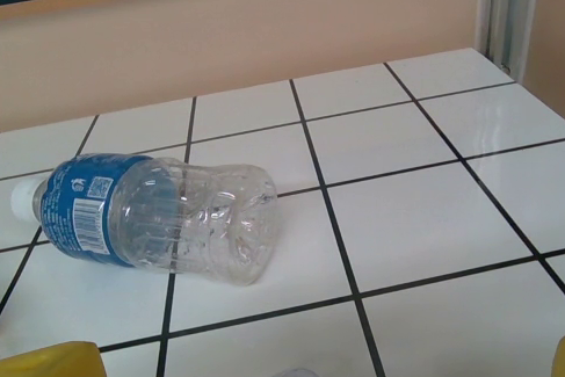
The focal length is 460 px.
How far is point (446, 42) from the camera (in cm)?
49.7
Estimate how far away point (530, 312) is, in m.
0.215
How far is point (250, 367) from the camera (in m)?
0.211
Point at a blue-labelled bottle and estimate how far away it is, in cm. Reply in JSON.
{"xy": [176, 216], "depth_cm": 24.8}
